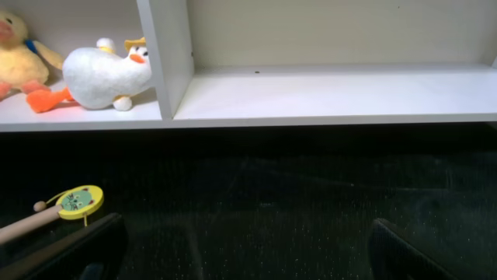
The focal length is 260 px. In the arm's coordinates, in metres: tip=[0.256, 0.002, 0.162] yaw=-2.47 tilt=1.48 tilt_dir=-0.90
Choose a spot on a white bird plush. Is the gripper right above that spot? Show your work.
White bird plush: pixel (106, 78)
Going straight down, the gripper lands: below the picture
Gap right in the picture ≈ -0.180 m
Gap up in the picture ≈ 0.234 m
Picture right, in the arm's axes = (cos(yaw), sin(yaw)) = (cos(-2.47), sin(-2.47)) = (-0.783, -0.622)
Picture up, in the arm's axes = (-sin(yaw), cos(yaw)) = (0.622, -0.783)
Move = gap right × picture right + gap up × picture up = -0.180 × (-0.783, -0.622) + 0.234 × (0.622, -0.783) = (0.286, -0.071) m
New position = tip + move = (0.256, 0.002) + (0.286, -0.071) = (0.542, -0.069) m
Distance to move = √(0.286² + (-0.071)²) = 0.295 m
Lined up (within 0.02 m)? 0.295 ≥ 0.02, so no
